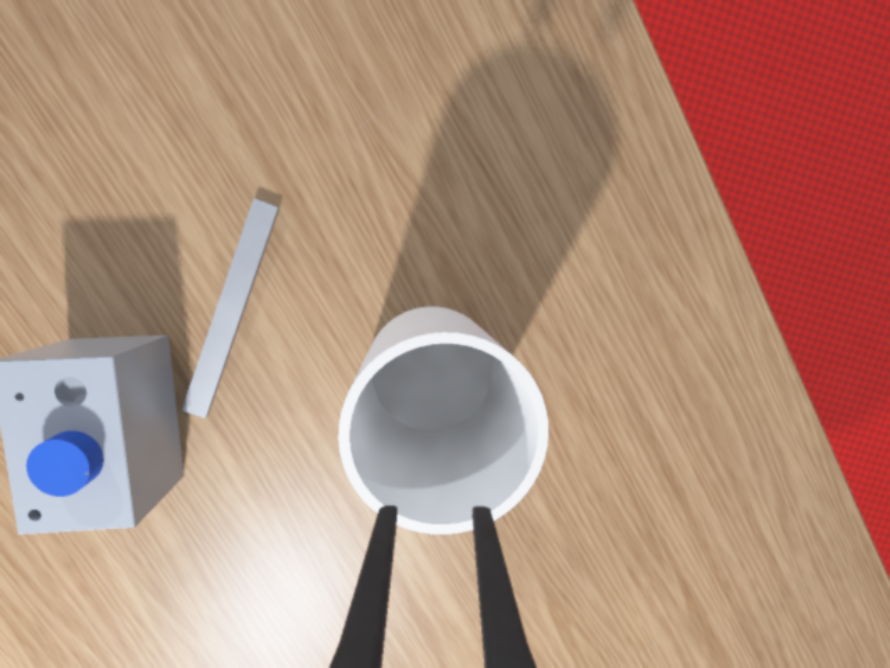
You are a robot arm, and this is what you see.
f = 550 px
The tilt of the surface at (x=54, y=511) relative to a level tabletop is 0°.
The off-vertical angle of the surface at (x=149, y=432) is 0°.
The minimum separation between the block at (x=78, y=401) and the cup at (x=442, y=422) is 10.6 centimeters.
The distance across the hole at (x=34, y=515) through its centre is 0.6 centimeters.
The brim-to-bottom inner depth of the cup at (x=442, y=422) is 10.5 centimeters.
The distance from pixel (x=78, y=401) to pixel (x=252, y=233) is 11.5 centimeters.
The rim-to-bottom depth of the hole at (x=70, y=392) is 0.6 centimeters.
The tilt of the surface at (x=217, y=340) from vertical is 90°.
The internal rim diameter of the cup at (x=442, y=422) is 7.3 centimeters.
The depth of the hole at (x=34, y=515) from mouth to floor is 0.5 centimeters.
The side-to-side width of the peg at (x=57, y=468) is 2.6 centimeters.
